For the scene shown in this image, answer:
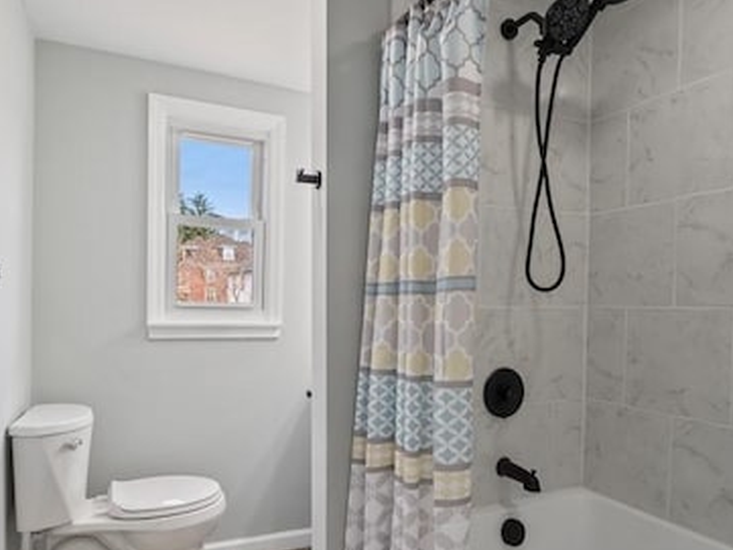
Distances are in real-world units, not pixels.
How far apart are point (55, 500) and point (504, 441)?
1.56 m

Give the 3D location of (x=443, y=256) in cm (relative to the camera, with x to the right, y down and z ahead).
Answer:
(19, -4, 125)

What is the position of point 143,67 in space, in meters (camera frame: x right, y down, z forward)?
(-1.02, -0.93, 2.19)

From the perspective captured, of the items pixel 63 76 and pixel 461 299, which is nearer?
pixel 461 299

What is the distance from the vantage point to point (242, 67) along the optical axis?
90.0 inches

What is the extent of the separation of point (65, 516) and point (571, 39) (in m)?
2.25

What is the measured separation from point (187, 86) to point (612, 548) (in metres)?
2.54

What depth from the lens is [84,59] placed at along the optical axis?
209 cm

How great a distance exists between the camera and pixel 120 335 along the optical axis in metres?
2.09

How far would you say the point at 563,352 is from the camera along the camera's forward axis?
1.80 metres

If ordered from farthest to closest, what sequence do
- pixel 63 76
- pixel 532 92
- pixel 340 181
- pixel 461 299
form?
pixel 63 76
pixel 532 92
pixel 340 181
pixel 461 299

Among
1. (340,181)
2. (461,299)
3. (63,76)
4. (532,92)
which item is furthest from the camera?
(63,76)

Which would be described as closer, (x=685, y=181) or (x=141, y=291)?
(x=685, y=181)

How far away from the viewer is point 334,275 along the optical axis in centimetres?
145

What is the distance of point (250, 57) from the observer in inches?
86.5

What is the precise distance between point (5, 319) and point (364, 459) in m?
1.23

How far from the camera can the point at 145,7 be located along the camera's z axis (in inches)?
71.8

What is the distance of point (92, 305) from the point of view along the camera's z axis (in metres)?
2.05

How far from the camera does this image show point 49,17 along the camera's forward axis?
1.87m

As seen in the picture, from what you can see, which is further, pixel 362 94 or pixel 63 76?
pixel 63 76

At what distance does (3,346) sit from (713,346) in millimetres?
2162

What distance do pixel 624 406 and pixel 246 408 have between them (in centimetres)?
160

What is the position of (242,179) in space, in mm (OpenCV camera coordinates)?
(-649, -481, 2493)
